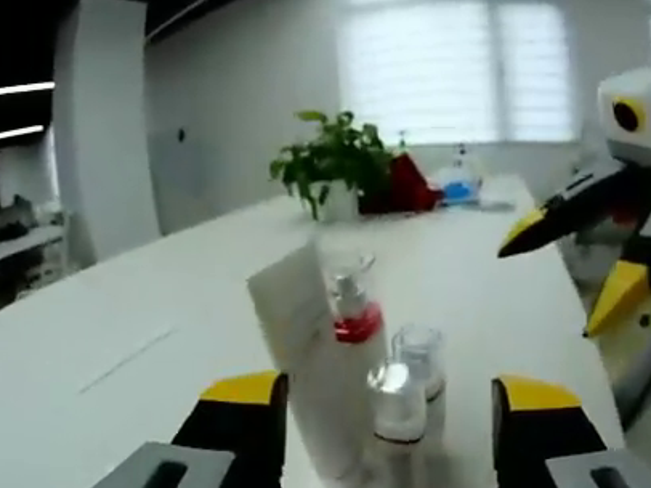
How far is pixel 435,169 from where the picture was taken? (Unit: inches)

91.0 in

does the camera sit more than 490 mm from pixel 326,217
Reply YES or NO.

YES

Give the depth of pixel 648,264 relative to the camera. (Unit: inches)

5.3 in

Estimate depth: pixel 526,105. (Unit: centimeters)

188.8 cm

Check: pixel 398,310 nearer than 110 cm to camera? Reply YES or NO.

YES

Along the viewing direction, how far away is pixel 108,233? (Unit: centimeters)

238.2 cm

